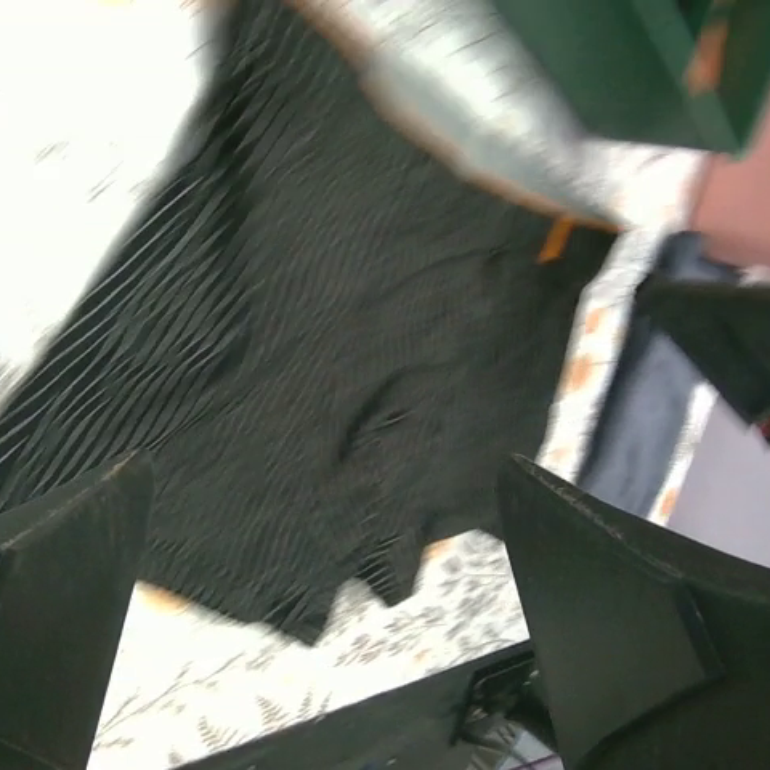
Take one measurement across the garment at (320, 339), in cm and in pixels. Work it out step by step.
Physical size: about 22.7 cm
Endpoints: (173, 590), (429, 154)
Apparent size = sqrt((429 - 173)^2 + (590 - 154)^2) = 506 px
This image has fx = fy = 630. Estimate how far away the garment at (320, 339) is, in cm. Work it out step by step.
Distance from the camera = focal length * physical size / apparent size = 630 * 22.7 / 506 = 28.3 cm
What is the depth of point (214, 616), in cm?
30.1
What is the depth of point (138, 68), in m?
0.203
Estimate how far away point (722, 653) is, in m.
0.064
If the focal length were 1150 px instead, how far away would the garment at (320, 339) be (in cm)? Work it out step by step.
Distance from the camera = focal length * physical size / apparent size = 1150 * 22.7 / 506 = 51.6 cm
